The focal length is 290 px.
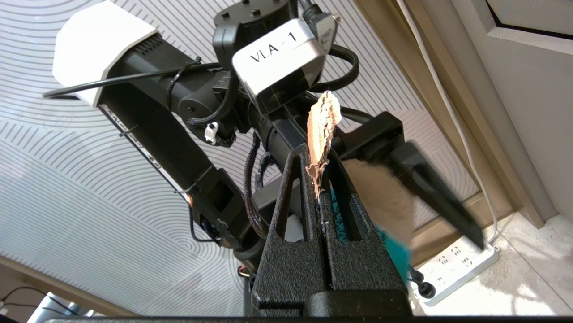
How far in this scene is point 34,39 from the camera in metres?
0.511

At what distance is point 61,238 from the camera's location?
74.4cm

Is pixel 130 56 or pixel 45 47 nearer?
pixel 130 56

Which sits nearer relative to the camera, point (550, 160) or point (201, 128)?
point (201, 128)

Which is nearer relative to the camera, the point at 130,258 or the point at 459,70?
the point at 459,70

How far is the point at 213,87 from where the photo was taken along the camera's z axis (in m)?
0.287

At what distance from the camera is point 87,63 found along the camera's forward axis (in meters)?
0.300

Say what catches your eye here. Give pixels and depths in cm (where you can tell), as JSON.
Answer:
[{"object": "torn brown cardboard scrap", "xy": [322, 121]}, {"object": "white power strip", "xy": [452, 269], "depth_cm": 73.3}]

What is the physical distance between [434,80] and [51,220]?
0.919m

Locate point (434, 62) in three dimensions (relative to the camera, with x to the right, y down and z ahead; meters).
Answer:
(0.252, -0.170, 0.487)

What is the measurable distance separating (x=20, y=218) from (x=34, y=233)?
5.4 centimetres

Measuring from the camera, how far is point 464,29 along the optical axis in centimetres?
41.8

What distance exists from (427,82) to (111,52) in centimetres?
52.9

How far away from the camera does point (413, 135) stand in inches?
25.34

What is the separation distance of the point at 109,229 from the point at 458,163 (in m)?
0.891

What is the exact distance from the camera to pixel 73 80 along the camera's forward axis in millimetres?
312

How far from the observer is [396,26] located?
0.506m

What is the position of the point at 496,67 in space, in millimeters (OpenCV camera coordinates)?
(308, -139, 417)
